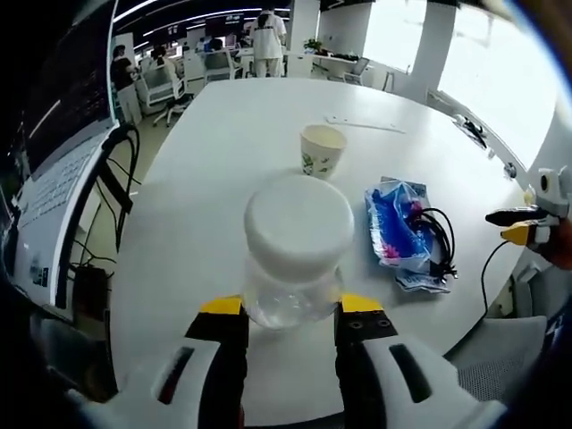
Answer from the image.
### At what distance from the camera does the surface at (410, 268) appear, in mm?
Approximately 200mm.

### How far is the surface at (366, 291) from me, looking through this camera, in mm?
Approximately 206mm.

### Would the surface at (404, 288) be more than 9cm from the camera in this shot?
Yes.

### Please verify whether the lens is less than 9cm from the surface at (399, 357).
Yes.

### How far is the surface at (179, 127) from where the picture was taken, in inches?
Approximately 16.9in.

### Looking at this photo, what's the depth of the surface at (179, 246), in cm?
Approximately 22.3cm.

